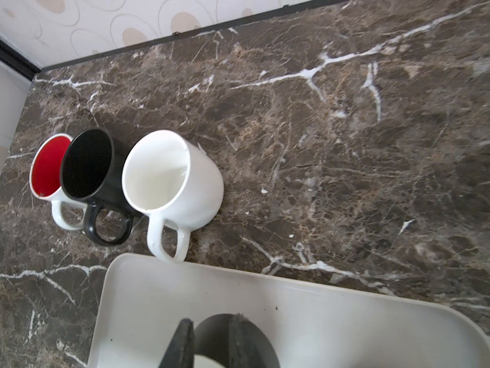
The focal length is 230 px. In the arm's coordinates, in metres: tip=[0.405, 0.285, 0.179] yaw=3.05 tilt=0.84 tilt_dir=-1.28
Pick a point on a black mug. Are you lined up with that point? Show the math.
Black mug: at (96, 155)
Where the gripper would land if lowered straight down: (269, 296)
Error right in the image ≈ -0.194 m
Error up in the image ≈ 0.158 m
Image right, in the arm's axes = (cos(yaw), sin(yaw)) = (cos(3.05), sin(3.05)) = (-0.996, 0.091)
Image up, in the arm's axes = (-sin(yaw), cos(yaw)) = (-0.091, -0.996)
Move = error right * image right + error up * image up = -0.194 * (-0.996, 0.091) + 0.158 * (-0.091, -0.996) = (0.179, -0.175) m
Goal = tip + move = (0.405, 0.285) + (0.179, -0.175) = (0.584, 0.110) m
Length of the move = sqrt(0.179^2 + (-0.175)^2) = 0.250 m
Lined up (within 0.02 m)? 0.250 >= 0.02, so no
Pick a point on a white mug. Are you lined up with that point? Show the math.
White mug: at (166, 160)
Where the gripper would land if lowered straight down: (269, 296)
Error right in the image ≈ -0.106 m
Error up in the image ≈ 0.146 m
Image right, in the arm's axes = (cos(yaw), sin(yaw)) = (cos(3.05), sin(3.05)) = (-0.996, 0.091)
Image up, in the arm's axes = (-sin(yaw), cos(yaw)) = (-0.091, -0.996)
Move = error right * image right + error up * image up = -0.106 * (-0.996, 0.091) + 0.146 * (-0.091, -0.996) = (0.092, -0.155) m
Goal = tip + move = (0.405, 0.285) + (0.092, -0.155) = (0.497, 0.130) m
Length of the move = sqrt(0.092^2 + (-0.155)^2) = 0.180 m
Lined up (within 0.02 m)? 0.180 >= 0.02, so no
